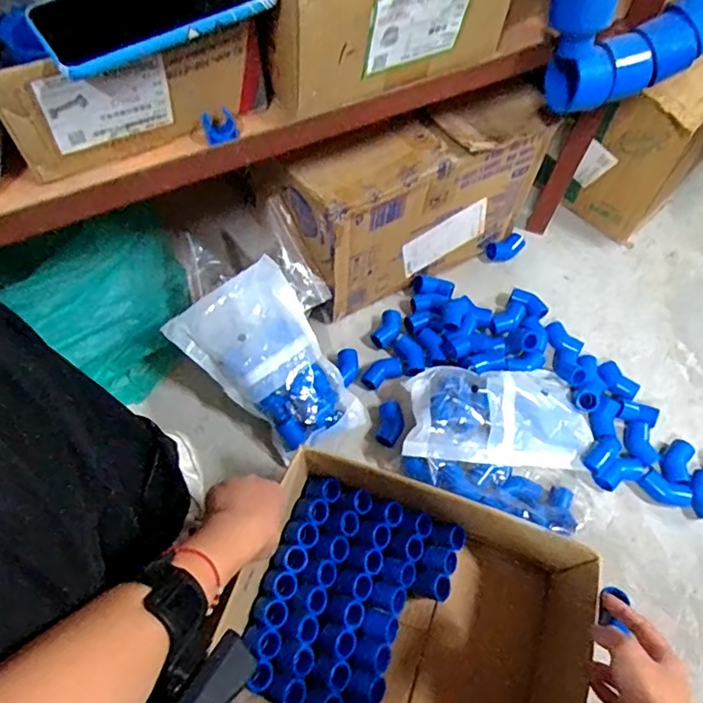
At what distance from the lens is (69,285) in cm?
63.6

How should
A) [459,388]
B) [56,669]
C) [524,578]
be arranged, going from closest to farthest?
[56,669] < [524,578] < [459,388]

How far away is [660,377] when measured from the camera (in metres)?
0.745

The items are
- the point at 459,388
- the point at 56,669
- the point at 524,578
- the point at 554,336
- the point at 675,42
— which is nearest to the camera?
the point at 56,669

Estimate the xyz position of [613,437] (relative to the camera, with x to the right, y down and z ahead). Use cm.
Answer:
(32.0, 10.5, 68.2)

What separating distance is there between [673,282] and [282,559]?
0.669 metres

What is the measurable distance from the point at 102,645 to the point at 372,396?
0.480 meters

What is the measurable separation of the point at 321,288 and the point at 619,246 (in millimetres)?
472

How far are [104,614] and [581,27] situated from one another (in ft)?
1.902

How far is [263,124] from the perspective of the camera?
19.38 inches

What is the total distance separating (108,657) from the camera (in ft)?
0.890

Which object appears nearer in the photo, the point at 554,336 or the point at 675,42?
the point at 675,42

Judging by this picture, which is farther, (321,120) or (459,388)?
(459,388)

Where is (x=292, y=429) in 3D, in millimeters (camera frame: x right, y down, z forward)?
(-69, 92, 656)

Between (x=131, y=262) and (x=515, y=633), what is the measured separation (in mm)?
600

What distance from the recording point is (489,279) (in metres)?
0.810

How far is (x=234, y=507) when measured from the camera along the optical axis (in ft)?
1.379

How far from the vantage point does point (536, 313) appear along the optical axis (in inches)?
30.22

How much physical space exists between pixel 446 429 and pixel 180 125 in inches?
16.20

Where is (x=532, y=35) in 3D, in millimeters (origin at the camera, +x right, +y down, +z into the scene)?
(185, -323, 572)

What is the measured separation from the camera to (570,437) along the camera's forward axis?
67.2 cm

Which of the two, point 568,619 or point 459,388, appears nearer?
point 568,619

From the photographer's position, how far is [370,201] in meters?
0.593
